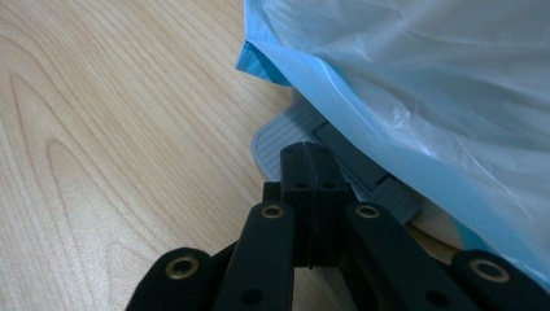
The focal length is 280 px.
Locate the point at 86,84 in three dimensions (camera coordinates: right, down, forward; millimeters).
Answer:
(-96, -36, 142)

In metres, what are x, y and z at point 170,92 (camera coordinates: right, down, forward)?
(-0.053, -0.032, 0.144)

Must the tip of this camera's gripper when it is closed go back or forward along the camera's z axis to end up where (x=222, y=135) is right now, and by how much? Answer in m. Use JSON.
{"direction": "forward", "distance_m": 0.022}

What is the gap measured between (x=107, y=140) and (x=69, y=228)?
0.040 metres

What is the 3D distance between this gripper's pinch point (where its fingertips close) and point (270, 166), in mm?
14

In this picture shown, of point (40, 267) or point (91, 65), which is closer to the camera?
point (40, 267)

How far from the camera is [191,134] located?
133mm

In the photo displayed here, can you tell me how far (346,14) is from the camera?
73mm

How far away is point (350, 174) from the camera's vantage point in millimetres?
97

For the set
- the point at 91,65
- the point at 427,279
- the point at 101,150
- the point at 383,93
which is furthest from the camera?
the point at 91,65

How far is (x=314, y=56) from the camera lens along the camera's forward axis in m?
0.092

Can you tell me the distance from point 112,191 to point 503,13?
132 mm

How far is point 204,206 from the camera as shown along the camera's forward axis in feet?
0.383

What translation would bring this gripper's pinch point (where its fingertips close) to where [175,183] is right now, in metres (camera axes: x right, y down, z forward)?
(-0.051, 0.006, 0.008)

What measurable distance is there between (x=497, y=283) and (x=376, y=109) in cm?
5.2

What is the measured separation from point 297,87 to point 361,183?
0.040 meters

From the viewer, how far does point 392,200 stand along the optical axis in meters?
0.094

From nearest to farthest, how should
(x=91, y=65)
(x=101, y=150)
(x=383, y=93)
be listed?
(x=383, y=93) → (x=101, y=150) → (x=91, y=65)

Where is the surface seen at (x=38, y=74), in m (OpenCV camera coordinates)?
(-0.120, -0.041, 0.143)

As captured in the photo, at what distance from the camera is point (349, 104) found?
83mm

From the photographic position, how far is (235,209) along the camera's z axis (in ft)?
0.385

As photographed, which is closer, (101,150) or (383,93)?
(383,93)

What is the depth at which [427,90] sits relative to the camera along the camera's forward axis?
0.228 ft

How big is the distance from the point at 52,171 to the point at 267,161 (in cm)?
9.1

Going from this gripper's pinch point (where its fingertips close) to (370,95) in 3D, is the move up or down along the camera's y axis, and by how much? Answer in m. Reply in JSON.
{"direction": "up", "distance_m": 0.025}

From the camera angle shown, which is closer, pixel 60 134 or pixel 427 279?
pixel 427 279

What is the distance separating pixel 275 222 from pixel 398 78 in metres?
0.049
